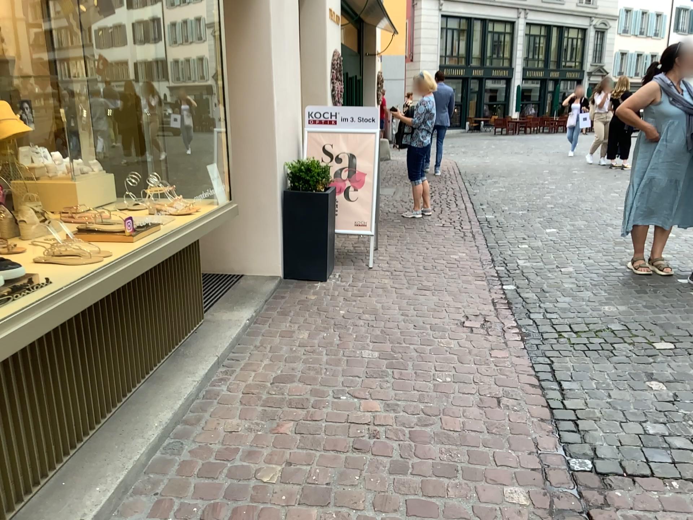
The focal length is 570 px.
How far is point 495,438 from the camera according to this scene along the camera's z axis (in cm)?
246

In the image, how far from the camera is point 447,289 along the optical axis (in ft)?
14.2

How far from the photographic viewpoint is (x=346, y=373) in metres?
3.02

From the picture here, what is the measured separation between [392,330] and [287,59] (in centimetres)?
226

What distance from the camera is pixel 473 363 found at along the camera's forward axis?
3.15 metres

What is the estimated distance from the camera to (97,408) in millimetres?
2355

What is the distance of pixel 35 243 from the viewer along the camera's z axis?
2.00 meters

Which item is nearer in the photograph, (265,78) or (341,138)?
(265,78)

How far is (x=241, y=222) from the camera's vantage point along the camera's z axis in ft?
14.5

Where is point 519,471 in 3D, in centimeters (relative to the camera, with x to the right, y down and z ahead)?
(70, 83, 225)

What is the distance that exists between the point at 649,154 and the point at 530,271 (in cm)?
124

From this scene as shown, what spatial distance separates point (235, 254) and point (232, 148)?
81cm

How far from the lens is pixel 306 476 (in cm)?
220

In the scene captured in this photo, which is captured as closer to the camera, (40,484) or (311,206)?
(40,484)

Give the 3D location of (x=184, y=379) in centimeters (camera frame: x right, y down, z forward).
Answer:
(-76, 58, 278)

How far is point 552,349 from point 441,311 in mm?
813

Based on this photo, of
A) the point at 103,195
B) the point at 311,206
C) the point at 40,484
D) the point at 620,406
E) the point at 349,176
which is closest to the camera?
the point at 40,484

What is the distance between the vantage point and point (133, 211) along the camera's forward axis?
2826 mm

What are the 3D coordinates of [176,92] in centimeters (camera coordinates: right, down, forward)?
(-122, -125, 427)

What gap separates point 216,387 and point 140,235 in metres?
0.90

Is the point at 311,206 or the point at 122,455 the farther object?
the point at 311,206

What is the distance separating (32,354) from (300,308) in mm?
2122

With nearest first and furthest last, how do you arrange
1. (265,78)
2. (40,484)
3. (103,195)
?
(40,484) < (103,195) < (265,78)
